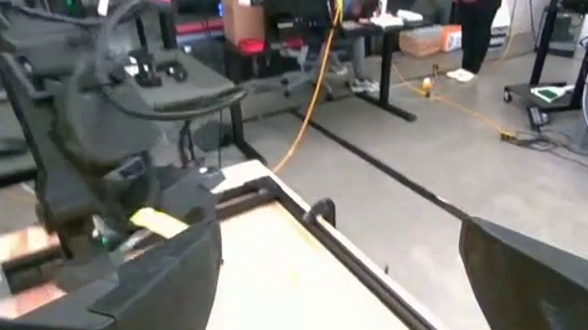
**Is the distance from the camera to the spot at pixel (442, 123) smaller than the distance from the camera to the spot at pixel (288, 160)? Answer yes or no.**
No

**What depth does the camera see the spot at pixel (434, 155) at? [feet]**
The depth of the spot at pixel (434, 155) is 10.0 feet.

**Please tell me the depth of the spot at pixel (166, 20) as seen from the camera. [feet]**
The camera sees the spot at pixel (166, 20) at a depth of 4.2 feet.

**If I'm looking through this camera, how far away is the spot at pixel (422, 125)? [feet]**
From where the picture was taken, the spot at pixel (422, 125) is about 11.6 feet away.

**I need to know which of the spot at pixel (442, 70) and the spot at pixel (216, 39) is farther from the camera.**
Between the spot at pixel (216, 39) and the spot at pixel (442, 70), the one that lies farther from the camera is the spot at pixel (442, 70).

